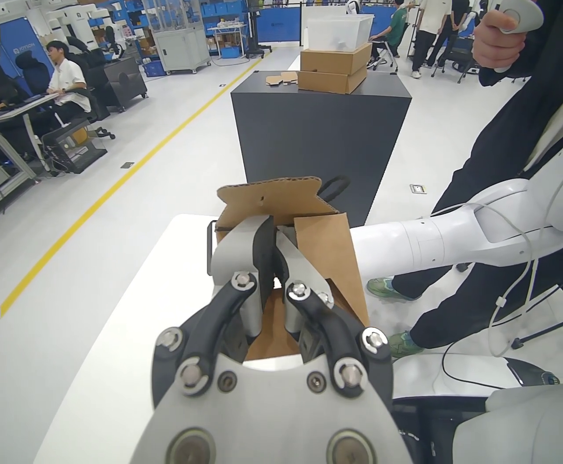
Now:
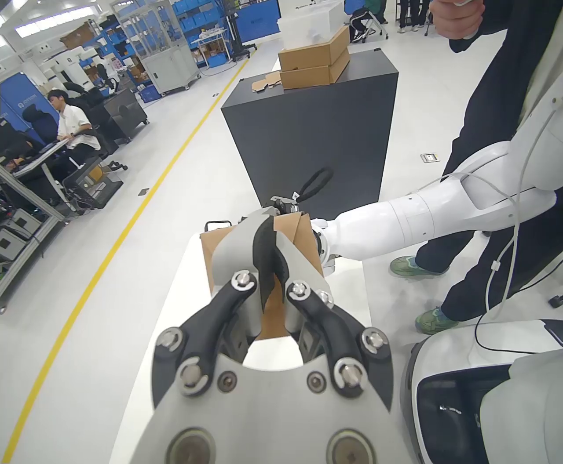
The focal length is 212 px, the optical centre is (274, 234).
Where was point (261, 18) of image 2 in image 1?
[281, 23]
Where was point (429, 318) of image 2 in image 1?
[397, 341]
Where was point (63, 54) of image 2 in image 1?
[73, 8]
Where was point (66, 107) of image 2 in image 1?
[63, 61]
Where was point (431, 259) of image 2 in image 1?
[407, 284]
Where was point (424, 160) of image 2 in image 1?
[412, 190]
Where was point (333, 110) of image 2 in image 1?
[342, 120]
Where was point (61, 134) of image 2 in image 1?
[52, 88]
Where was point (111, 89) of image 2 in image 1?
[116, 55]
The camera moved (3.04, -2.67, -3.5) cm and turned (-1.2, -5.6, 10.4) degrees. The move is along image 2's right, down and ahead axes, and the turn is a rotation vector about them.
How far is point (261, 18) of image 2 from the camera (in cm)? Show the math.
Same point in image 1: (281, 23)
Lens distortion: too large to triangulate
Depth ≈ 555.0 cm
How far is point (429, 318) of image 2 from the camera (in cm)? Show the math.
Same point in image 1: (397, 341)
Lens distortion: too large to triangulate
Depth ≈ 96.5 cm
